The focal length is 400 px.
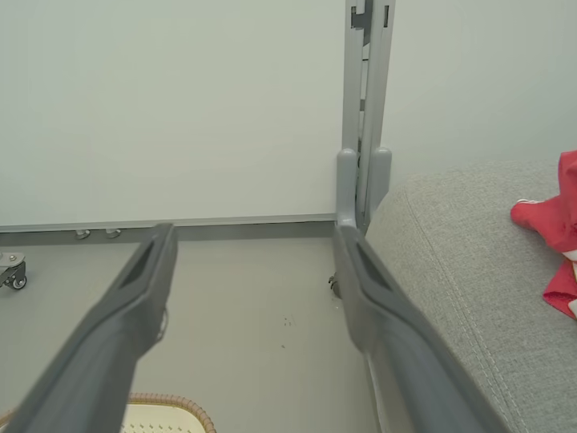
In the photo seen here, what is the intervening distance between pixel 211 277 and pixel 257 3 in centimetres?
55.1

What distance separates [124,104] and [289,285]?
50.1 cm

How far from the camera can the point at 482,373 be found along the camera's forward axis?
0.979 ft

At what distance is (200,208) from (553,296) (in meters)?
0.705

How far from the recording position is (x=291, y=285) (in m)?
0.826

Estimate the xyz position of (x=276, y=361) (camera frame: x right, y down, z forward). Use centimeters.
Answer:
(-2.2, 24.7, 68.1)

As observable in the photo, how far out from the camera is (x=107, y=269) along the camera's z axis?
887 mm

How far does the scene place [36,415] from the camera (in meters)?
0.057

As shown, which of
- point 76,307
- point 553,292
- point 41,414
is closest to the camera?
point 41,414

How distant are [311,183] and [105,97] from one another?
1.517 ft

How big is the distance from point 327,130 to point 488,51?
0.306 metres

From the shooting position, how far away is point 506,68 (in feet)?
2.416

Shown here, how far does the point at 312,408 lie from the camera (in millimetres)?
614

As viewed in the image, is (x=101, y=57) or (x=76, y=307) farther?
(x=76, y=307)

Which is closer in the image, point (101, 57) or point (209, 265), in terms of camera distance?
point (101, 57)

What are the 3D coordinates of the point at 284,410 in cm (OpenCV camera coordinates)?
(-0.7, 29.5, 61.0)

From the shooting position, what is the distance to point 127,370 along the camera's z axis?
74 millimetres

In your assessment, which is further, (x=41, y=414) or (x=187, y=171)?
(x=187, y=171)

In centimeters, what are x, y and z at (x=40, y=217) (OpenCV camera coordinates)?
(-61.0, 0.5, 90.2)

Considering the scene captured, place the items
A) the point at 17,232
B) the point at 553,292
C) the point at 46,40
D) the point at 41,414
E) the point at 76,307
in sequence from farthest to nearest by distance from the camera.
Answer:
the point at 17,232 → the point at 76,307 → the point at 46,40 → the point at 553,292 → the point at 41,414

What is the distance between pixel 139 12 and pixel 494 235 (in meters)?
0.656

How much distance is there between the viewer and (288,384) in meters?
0.646

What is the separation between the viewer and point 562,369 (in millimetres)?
277
